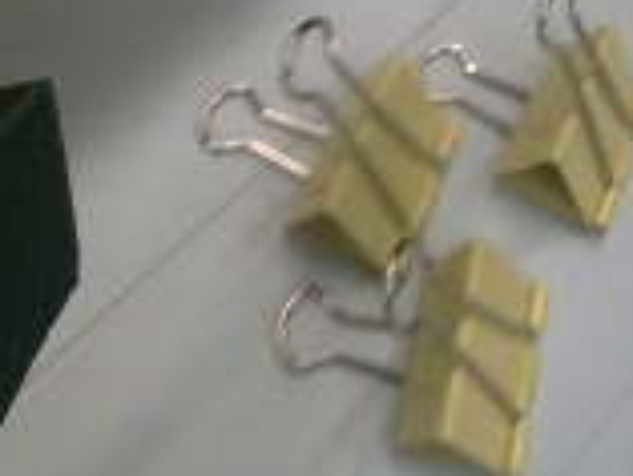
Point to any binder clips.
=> (465, 248)
